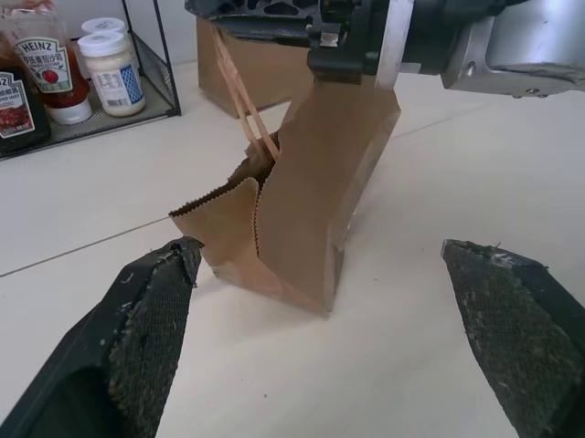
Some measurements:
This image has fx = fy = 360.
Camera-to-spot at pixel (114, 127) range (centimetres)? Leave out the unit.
48.6
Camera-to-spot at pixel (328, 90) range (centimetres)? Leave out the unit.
17.1
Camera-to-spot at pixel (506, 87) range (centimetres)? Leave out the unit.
16.8
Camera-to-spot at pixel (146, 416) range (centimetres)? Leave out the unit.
6.7
